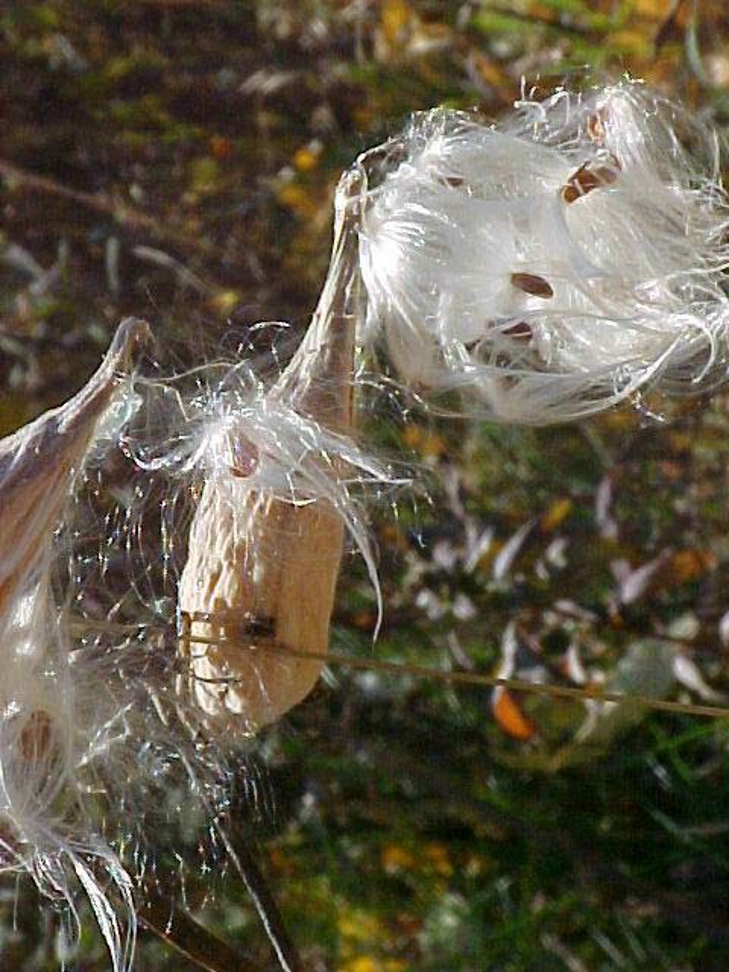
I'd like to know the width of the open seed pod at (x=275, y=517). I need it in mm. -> Somewhere near 27 mm.
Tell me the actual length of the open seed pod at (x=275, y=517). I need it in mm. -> Roughly 92 mm.
